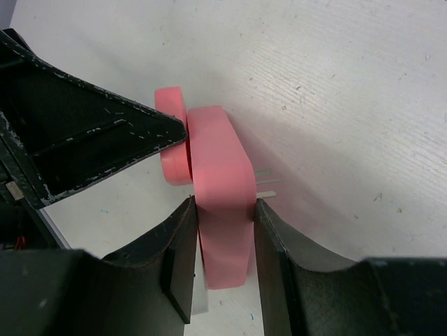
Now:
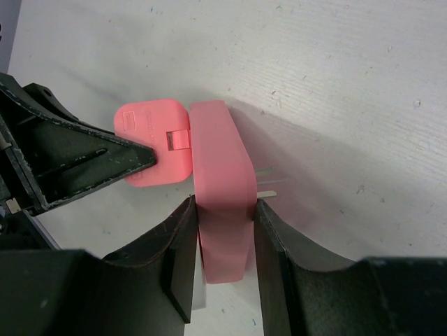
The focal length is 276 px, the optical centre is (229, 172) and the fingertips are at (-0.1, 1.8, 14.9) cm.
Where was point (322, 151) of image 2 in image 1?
[343, 154]
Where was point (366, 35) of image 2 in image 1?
[404, 39]
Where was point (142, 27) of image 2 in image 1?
[163, 3]
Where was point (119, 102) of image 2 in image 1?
[130, 80]
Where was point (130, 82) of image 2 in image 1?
[144, 60]
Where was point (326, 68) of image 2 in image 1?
[357, 69]
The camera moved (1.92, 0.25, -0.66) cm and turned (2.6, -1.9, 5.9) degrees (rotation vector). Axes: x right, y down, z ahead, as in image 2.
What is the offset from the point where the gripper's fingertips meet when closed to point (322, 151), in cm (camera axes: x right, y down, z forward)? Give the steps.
Match in image 1: (343, 154)
Lens distortion: small
Corrected for the turn = (343, 154) rotated by (-2.6, 1.9, -5.9) degrees = (352, 154)
Shift in x = 352 − 322 = 30 px
Pixels from centre = 352 − 229 = 123 px
Depth = (focal length × move right − pixels from centre × move ahead) / shift = (276 × 1.92 − 123 × (-0.66)) / 30 = (529.92 − (-81.18)) / 30 = 611.1 / 30 = 20.4 cm
Right of the camera = (x − centre x) × depth / focal length = (322 − 229) × 20.4 / 276 = 6.9 cm
Down from the camera = (y − centre y) × depth / focal length = (151 − 172) × 20.4 / 276 = -1.6 cm
From the fingertips = (right, down, depth) − fingertips = (6.9, -1.6, 20.4) − (-0.1, 1.8, 14.9) = (7.0, -3.4, 5.5) cm
Is that point where the fingertips would close? no
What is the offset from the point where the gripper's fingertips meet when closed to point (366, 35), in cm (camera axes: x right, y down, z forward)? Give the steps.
Match in image 1: (404, 39)
Lens distortion: small
Corrected for the turn = (404, 39) rotated by (-2.6, 1.9, -5.9) degrees = (399, 34)
Shift in x = 399 − 366 = 33 px
Pixels from centre = 399 − 229 = 170 px
Depth = (focal length × move right − pixels from centre × move ahead) / shift = (276 × 1.92 − 170 × (-0.66)) / 33 = (529.92 − (-112.2)) / 33 = 642.12 / 33 = 19.5 cm
Right of the camera ≈ 9.8 cm
Down from the camera ≈ -9.8 cm
From the fingertips = (right, down, depth) − fingertips = (9.8, -9.8, 19.5) − (-0.1, 1.8, 14.9) = (9.9, -11.6, 4.6) cm
Is that point where the fingertips would close? no
